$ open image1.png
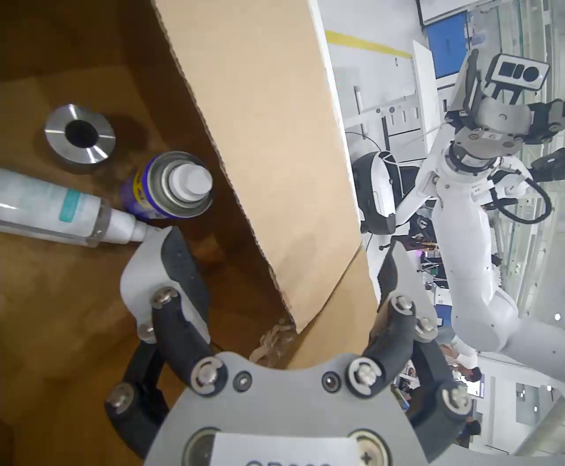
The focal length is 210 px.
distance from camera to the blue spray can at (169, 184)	12.2 cm
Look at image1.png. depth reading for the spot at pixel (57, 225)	12.8 cm
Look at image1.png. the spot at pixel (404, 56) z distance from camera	317.1 cm
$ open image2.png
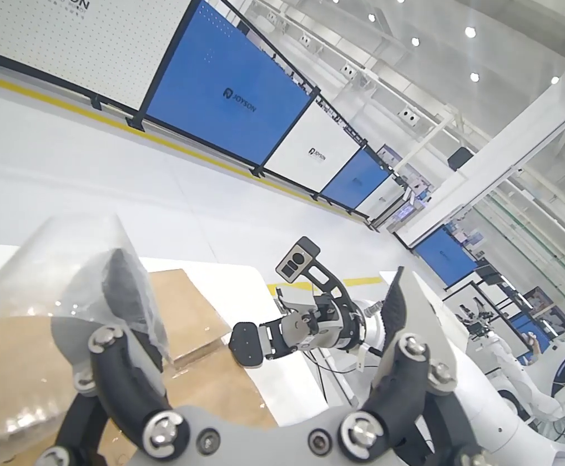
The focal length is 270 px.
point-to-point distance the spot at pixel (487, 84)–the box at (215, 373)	678.7 cm
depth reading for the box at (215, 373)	28.0 cm
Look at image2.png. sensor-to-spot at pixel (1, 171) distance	107.3 cm
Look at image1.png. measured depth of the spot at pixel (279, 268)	12.3 cm
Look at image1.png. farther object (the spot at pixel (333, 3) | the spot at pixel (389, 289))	the spot at pixel (333, 3)
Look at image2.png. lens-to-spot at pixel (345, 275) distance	296.5 cm
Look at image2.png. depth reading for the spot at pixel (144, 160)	190.6 cm
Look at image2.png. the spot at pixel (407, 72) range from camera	587.5 cm
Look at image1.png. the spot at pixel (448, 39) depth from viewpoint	386.2 cm
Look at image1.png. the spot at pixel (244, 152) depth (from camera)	10.0 cm
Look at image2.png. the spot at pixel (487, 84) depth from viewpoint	506.1 cm
